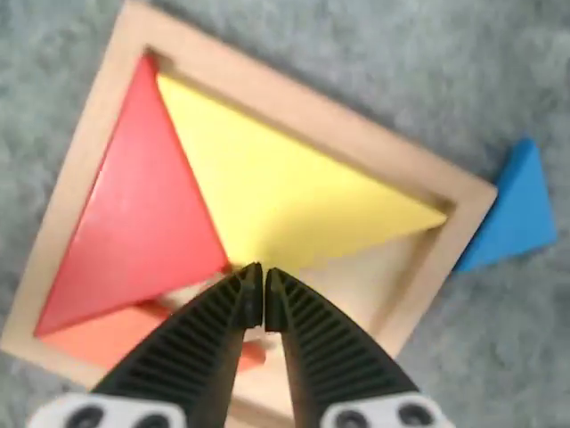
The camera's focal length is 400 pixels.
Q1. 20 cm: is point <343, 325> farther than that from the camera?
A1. no

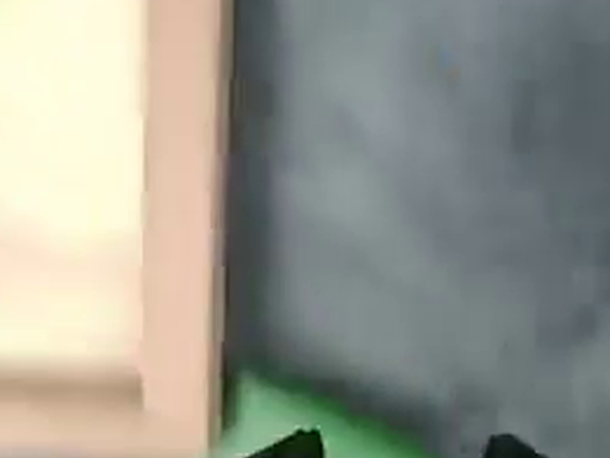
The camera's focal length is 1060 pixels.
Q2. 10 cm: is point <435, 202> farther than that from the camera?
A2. yes

